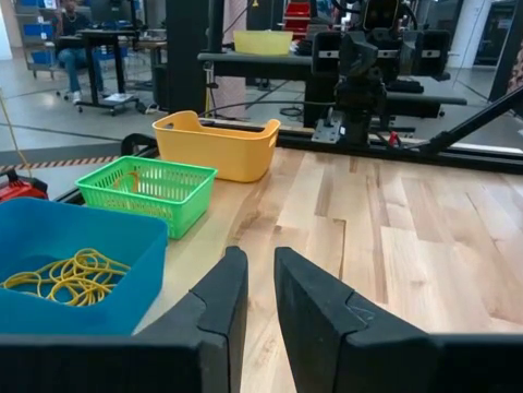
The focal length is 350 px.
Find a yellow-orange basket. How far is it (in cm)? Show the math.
Pixel: (232, 151)
Endpoints: (157, 141), (273, 152)
Span in the image = sqrt((273 - 157)^2 + (152 - 141)^2) = 117 px
Real span: about 19.1 cm
Depth = focal length * real span / span in the image = 350 * 19.1 / 117 = 57.1 cm
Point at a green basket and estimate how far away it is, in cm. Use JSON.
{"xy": [159, 189], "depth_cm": 51.0}
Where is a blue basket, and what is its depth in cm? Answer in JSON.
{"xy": [32, 230], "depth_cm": 37.6}
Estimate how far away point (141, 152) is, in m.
0.657
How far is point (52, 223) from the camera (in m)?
0.367
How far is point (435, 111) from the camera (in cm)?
98.6
